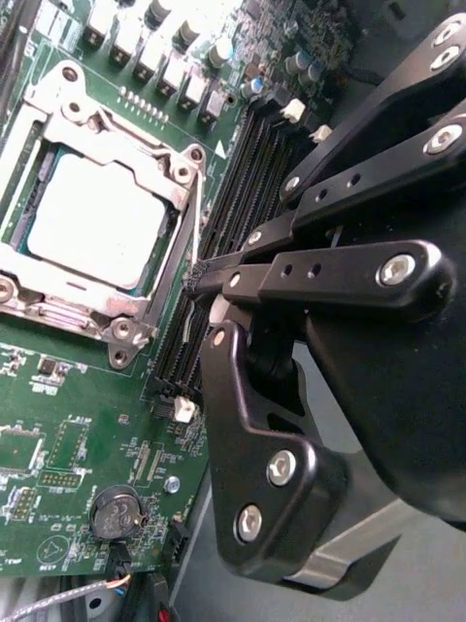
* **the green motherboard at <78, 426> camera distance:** 15.8 cm
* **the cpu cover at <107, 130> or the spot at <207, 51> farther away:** the spot at <207, 51>
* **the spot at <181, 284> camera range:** 17.3 cm
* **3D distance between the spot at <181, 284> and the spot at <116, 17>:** 10.5 cm
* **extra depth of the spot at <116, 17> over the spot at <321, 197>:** 4.8 cm
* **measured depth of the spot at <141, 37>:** 14.7 cm
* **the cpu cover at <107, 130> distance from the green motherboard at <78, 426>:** 11.7 cm
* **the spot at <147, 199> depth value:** 15.3 cm
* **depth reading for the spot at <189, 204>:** 16.9 cm
